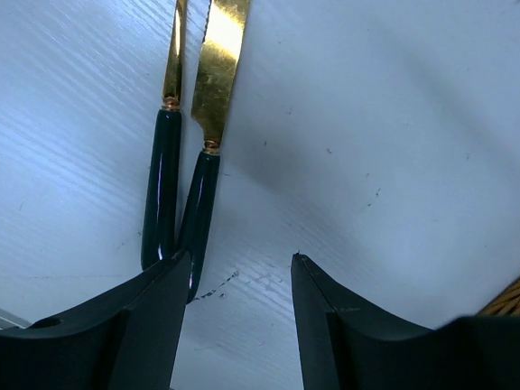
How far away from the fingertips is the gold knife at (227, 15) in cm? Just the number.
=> 9.9
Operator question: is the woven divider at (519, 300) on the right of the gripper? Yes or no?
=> Yes
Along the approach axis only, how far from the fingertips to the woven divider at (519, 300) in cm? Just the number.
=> 1.2
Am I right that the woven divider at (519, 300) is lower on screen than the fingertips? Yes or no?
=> Yes
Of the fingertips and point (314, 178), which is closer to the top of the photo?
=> Point (314, 178)
